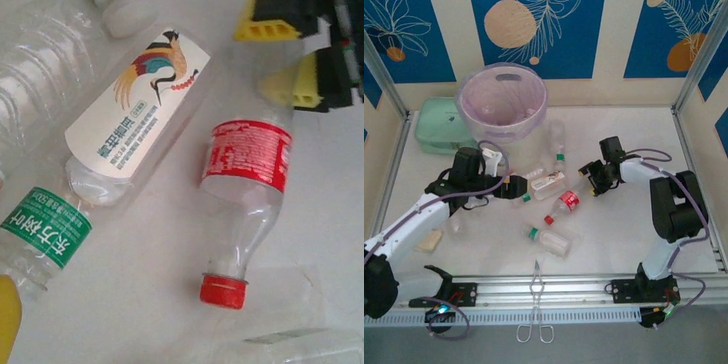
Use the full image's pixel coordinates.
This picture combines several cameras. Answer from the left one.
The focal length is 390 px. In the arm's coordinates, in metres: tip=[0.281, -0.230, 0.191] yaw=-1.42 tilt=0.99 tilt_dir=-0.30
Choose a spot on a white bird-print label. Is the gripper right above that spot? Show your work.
White bird-print label: at (137, 101)
Where the gripper would land: (50, 308)
Gap right in the image ≈ 0.018 m
Gap up in the image ≈ 0.114 m
Image right, in the arm's axes = (cos(yaw), sin(yaw)) = (cos(-1.42), sin(-1.42)) = (0.150, -0.989)
Image up, in the arm's axes = (-sin(yaw), cos(yaw)) = (0.989, 0.150)
Move = gap right · image right + gap up · image up = 0.018 · (0.150, -0.989) + 0.114 · (0.989, 0.150) = (0.115, -0.001) m
Goal = tip + move = (0.281, -0.230) + (0.115, -0.001) = (0.396, -0.231) m
Distance to move = √(0.115² + (-0.001)²) = 0.115 m
Lined up (within 0.02 m)? 0.115 ≥ 0.02, so no
